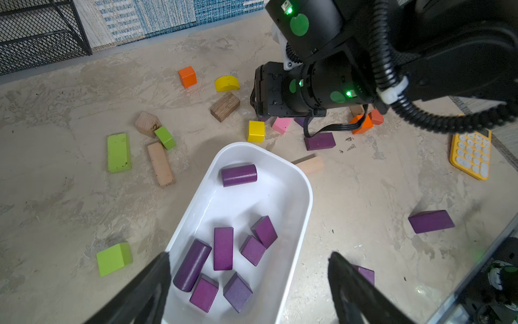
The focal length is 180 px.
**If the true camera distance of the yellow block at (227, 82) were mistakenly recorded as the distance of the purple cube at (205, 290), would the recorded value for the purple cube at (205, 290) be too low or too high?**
too high

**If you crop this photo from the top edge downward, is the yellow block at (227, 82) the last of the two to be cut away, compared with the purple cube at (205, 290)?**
no

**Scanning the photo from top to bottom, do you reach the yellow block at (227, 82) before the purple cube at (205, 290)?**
yes

